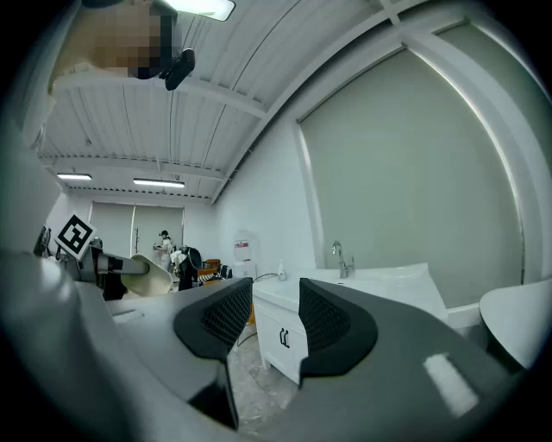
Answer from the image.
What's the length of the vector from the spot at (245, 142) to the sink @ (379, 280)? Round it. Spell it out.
two hundred thirty-three centimetres
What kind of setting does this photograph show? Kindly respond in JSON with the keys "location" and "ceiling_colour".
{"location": "indoor room", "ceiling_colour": "white"}
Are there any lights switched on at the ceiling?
Yes, there are lit lights at the ceiling.
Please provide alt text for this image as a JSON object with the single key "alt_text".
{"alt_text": "Wide-angle view past two dark gripper fingers towards a white washing area in a bright room with a high white ceiling."}
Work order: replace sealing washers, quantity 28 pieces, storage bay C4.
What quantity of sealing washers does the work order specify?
The work order specifies 28 pieces.
